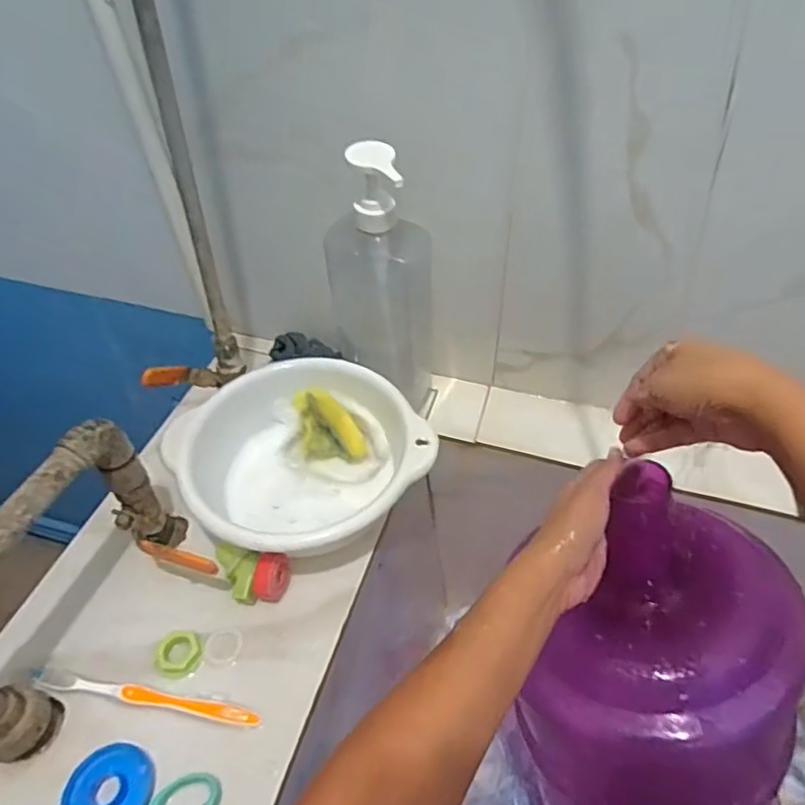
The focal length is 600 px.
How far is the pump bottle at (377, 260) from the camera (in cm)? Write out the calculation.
Edge pixels: (379, 140), (379, 374)
True size across the line of sight ≈ 22.4 cm
Size in pixels = 374 - 140 = 234 px
Distance = focal length · true size / size in pixels = 600 · 22.4 / 234 = 57.4 cm
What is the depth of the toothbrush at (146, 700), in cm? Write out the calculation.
Edge pixels: (33, 678), (260, 718)
True size across the line of sight ≈ 17.4 cm
Size in pixels = √((260 - 33)² + (718 - 678)²) = 230 px
Distance = focal length · true size / size in pixels = 600 · 17.4 / 230 = 45.4 cm
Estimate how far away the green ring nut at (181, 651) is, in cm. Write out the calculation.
Edge pixels: (154, 654), (202, 654)
True size across the line of sight ≈ 3.8 cm
Size in pixels = 202 - 154 = 48 px
Distance = focal length · true size / size in pixels = 600 · 3.8 / 48 = 47.5 cm
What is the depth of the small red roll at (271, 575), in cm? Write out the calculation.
Edge pixels: (270, 553), (270, 603)
True size across the line of sight ≈ 4.3 cm
Size in pixels = 603 - 553 = 50 px
Distance = focal length · true size / size in pixels = 600 · 4.3 / 50 = 51.6 cm
